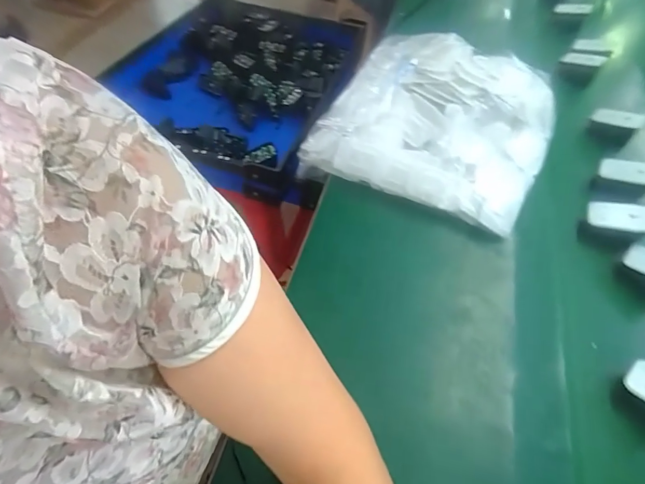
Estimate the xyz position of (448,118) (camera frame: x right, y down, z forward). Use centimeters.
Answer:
(18.0, -17.5, 53.2)

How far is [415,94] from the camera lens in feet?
1.810

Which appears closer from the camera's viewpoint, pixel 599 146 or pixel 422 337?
pixel 422 337

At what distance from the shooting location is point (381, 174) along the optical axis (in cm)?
47.9

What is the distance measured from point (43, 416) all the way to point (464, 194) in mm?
435

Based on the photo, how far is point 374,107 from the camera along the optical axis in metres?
0.514

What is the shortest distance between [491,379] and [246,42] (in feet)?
2.889

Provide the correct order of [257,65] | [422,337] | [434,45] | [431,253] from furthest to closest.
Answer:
[257,65] → [434,45] → [431,253] → [422,337]

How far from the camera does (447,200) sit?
1.518ft

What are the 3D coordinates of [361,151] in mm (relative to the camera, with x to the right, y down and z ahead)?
(52, -117, 491)

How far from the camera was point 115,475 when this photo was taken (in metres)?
0.214

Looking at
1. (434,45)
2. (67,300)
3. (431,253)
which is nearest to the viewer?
(67,300)

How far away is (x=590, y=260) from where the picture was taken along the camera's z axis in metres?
0.462

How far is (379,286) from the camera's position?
421mm

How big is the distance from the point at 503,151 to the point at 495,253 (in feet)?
0.476

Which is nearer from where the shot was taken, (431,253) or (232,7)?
(431,253)

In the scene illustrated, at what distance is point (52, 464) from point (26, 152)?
15.1 cm

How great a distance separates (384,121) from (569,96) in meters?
0.381

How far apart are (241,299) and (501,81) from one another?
51.7 cm

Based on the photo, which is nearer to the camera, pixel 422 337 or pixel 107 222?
pixel 107 222

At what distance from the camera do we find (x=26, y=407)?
14.8cm

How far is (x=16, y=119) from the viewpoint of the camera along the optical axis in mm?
124

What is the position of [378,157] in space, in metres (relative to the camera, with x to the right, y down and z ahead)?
(0.073, -0.109, 0.486)
